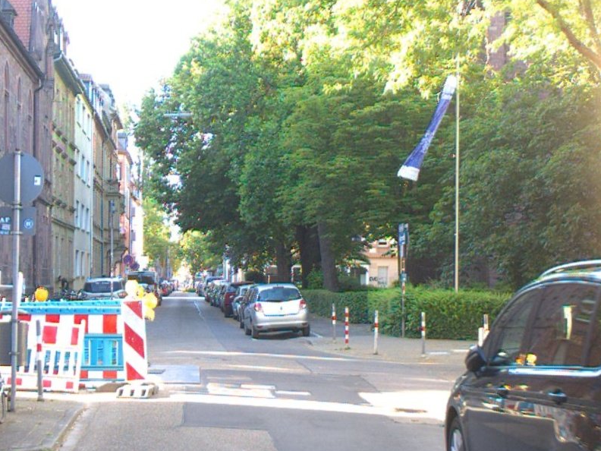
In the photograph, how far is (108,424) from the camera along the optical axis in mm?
12977

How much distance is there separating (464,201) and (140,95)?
132ft

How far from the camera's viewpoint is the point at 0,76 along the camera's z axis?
41.0 metres

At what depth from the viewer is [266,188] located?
161 feet

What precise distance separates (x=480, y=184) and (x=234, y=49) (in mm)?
22068

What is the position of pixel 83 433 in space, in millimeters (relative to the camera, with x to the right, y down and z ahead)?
(-2223, 2023, 12355)

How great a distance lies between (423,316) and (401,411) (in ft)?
55.3

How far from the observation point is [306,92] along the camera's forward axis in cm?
5013

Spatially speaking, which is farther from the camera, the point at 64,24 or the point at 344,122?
the point at 64,24

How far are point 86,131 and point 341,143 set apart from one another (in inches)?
1327

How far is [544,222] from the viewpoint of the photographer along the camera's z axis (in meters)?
34.6

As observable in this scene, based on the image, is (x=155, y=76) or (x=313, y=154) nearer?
(x=313, y=154)

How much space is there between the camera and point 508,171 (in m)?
34.0

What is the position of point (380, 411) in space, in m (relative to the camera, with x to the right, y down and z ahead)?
(1.00, 2.21, 15.34)

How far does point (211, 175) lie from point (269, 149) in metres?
15.5

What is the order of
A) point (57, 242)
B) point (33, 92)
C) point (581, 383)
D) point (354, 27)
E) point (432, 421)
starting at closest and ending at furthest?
point (581, 383) < point (432, 421) < point (354, 27) < point (33, 92) < point (57, 242)

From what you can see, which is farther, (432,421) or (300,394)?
(300,394)

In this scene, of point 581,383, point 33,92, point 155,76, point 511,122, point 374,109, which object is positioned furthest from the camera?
point 155,76

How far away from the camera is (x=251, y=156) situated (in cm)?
4921

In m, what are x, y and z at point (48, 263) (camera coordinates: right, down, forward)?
(-11.11, 1.59, 53.60)

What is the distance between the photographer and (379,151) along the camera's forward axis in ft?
143

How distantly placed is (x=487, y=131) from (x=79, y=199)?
3639 cm

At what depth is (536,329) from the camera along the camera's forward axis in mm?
7388
